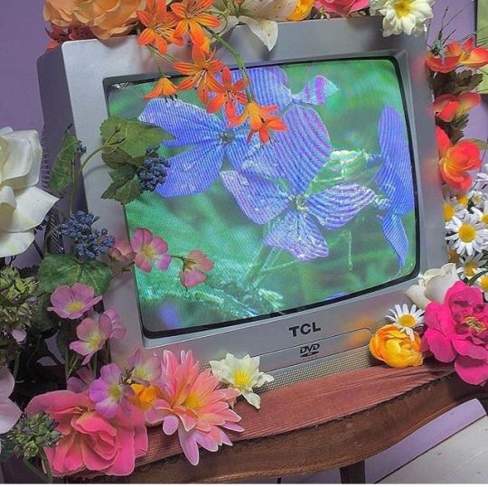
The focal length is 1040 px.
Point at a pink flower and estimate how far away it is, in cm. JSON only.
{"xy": [90, 435], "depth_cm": 101.1}
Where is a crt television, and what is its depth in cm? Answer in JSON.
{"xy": [269, 198], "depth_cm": 116.0}
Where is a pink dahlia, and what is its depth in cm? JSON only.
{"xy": [192, 406], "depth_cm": 106.2}
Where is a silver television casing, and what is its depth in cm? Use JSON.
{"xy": [273, 335], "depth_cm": 117.0}
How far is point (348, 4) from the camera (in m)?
1.20
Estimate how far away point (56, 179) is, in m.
1.04
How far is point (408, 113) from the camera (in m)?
1.26
